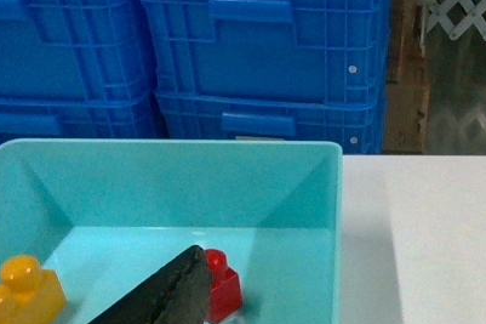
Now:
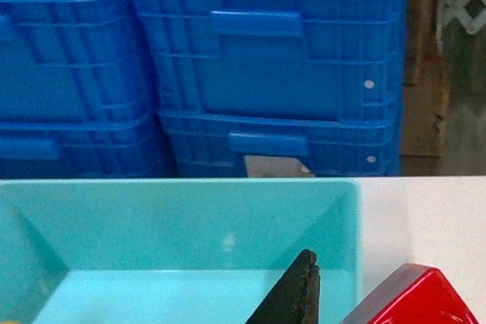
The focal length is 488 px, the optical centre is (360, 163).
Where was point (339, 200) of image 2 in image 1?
[323, 161]
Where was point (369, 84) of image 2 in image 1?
[352, 69]
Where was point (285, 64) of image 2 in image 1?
[275, 49]
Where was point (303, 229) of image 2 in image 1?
[290, 189]
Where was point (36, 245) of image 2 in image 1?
[44, 201]
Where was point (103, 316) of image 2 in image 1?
[105, 263]
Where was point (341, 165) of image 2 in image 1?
hidden
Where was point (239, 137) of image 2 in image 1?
[230, 117]
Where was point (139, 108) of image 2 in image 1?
[138, 89]
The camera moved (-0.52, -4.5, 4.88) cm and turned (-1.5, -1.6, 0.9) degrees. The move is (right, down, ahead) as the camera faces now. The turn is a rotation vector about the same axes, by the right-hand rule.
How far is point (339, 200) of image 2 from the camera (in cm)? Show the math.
In image 1: (323, 161)
Lens distortion: small
With the camera's turn undone = (323, 161) rotated by (1.5, 1.6, -0.9) degrees = (337, 149)
Disparity in y = 149 - 200 = -51 px
Pixels from centre = 149 - 163 = -14 px
Depth = (focal length * move down - pixels from centre * move ahead) / disparity = (488 * (-4.5) - (-14) * 4.88) / (-51) = (-2196 - (-68.32)) / (-51) = -2127.68 / (-51) = 41.7 cm
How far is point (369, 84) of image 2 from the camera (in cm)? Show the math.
In image 1: (352, 69)
Lens distortion: small
With the camera's turn undone = (352, 69) rotated by (1.5, 1.6, -0.9) degrees = (364, 56)
Disparity in y = 56 - 84 = -28 px
Pixels from centre = 56 - 163 = -107 px
Depth = (focal length * move down - pixels from centre * move ahead) / disparity = (488 * (-4.5) - (-107) * 4.88) / (-28) = (-2196 - (-522.16)) / (-28) = -1673.84 / (-28) = 59.8 cm
